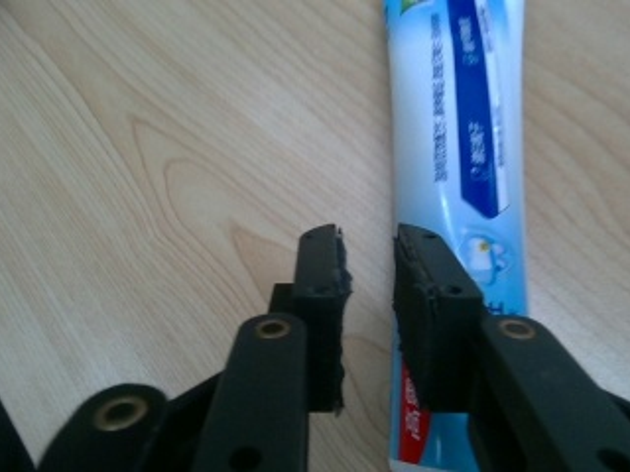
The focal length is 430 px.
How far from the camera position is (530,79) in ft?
0.55

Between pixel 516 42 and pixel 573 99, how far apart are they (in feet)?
0.12

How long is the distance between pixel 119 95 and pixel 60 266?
0.260 feet

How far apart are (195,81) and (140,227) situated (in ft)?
0.23

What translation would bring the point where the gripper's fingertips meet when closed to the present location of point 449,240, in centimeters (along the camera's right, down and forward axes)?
(2.5, -0.5, 0.7)

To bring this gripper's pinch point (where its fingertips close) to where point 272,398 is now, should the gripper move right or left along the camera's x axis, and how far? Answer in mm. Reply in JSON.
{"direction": "left", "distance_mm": 18}

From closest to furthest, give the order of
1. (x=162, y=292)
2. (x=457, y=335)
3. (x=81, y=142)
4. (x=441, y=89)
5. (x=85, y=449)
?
(x=85, y=449) → (x=457, y=335) → (x=441, y=89) → (x=162, y=292) → (x=81, y=142)

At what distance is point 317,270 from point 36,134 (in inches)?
6.74

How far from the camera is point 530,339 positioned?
68 millimetres

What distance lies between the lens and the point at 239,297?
15.5 cm

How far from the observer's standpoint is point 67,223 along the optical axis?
17.5 centimetres

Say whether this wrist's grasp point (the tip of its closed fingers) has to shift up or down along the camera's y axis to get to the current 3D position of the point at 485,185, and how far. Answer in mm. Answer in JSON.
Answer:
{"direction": "up", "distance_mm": 21}

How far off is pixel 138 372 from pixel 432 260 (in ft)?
0.38

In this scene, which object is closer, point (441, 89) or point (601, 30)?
point (441, 89)

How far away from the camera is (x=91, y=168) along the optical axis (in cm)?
18.2

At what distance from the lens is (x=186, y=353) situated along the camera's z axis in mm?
151

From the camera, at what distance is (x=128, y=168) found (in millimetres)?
180

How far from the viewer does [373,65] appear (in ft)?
0.59

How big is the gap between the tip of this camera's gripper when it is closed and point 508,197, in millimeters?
49

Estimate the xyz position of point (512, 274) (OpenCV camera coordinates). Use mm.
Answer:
(54, 10, 115)

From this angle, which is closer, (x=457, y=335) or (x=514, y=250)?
(x=457, y=335)

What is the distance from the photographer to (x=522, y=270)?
118 mm

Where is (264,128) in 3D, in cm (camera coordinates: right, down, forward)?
(-2.0, -4.4, 17.7)

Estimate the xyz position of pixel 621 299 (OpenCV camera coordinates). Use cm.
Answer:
(10.0, 2.1, 13.6)

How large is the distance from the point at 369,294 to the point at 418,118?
0.06 metres

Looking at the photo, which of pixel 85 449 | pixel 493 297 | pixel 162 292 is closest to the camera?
pixel 85 449

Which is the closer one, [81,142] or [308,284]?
[308,284]
